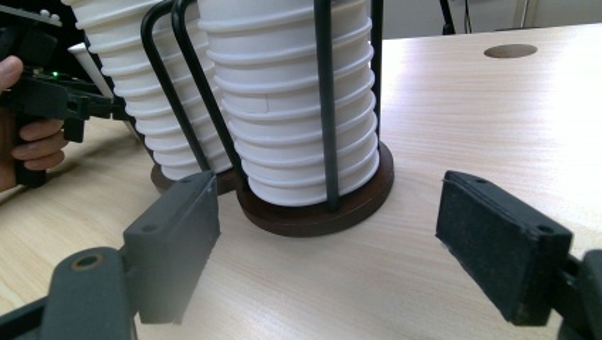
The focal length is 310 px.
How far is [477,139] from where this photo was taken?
221mm

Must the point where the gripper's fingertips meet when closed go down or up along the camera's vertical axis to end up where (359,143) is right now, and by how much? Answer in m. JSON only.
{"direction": "up", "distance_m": 0.021}

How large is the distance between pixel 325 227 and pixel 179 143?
0.390 feet

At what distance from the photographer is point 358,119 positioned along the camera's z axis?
0.16 metres

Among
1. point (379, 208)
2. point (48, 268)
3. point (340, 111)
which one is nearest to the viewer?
point (340, 111)

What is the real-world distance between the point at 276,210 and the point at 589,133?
0.21 m

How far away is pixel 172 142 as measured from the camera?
21.5 cm

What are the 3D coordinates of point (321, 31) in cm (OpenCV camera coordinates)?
(0.8, -5.5, 12.2)

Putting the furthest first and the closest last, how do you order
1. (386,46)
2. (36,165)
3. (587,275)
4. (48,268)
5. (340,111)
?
(386,46), (36,165), (48,268), (340,111), (587,275)

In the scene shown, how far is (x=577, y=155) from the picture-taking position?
0.19 meters

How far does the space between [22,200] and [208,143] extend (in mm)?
224

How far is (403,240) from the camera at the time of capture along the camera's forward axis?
0.532 ft

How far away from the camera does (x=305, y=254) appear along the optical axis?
6.63 inches

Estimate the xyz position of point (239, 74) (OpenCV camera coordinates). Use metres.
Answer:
(-0.028, -0.044, 0.143)

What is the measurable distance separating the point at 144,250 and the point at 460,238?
0.08 m

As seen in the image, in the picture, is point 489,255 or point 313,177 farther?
point 313,177

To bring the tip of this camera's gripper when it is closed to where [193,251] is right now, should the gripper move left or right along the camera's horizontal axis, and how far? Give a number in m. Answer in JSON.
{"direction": "left", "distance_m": 0.037}

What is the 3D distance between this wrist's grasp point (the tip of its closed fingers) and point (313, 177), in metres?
0.05

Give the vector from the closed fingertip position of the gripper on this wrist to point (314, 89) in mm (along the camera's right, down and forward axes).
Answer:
(-2, -43, 29)

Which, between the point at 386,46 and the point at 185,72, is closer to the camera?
the point at 185,72

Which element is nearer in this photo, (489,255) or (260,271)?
(489,255)

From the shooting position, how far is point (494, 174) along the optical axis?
187 millimetres

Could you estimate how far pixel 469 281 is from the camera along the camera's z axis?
0.446 ft

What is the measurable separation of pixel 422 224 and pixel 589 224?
0.245 ft

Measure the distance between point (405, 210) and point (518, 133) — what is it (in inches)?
4.37

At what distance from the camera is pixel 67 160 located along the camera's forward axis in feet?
1.17

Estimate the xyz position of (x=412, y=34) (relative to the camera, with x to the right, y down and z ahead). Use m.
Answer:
(0.529, -0.639, 1.449)
